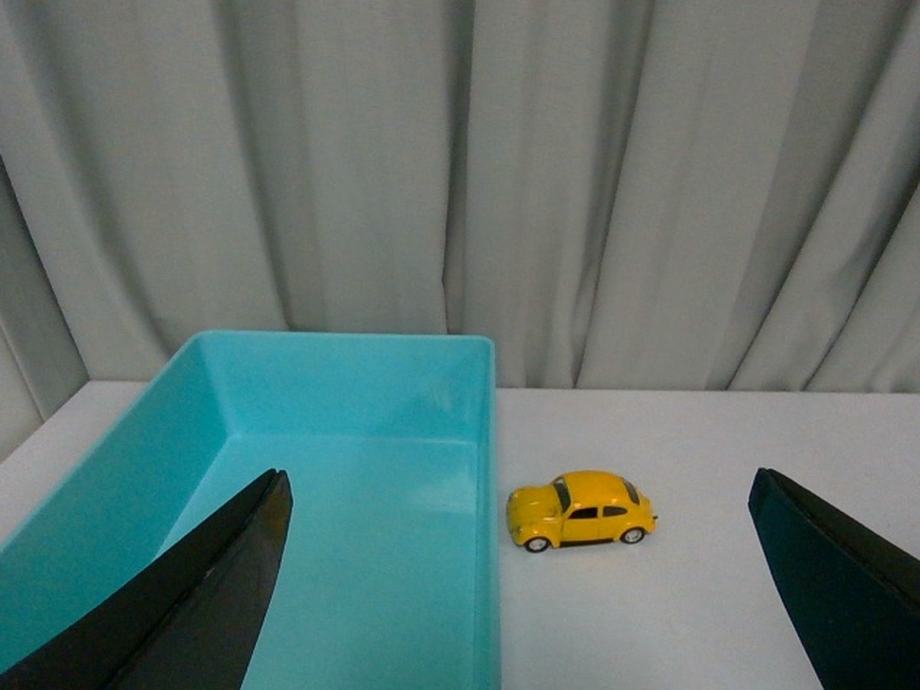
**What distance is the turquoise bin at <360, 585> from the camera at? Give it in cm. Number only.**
37.6

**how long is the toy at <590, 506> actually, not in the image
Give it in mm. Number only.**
103

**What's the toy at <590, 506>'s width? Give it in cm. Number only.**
4.8

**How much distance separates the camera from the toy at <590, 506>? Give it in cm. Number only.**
38.7

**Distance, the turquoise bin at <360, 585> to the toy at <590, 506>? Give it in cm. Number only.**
16.2

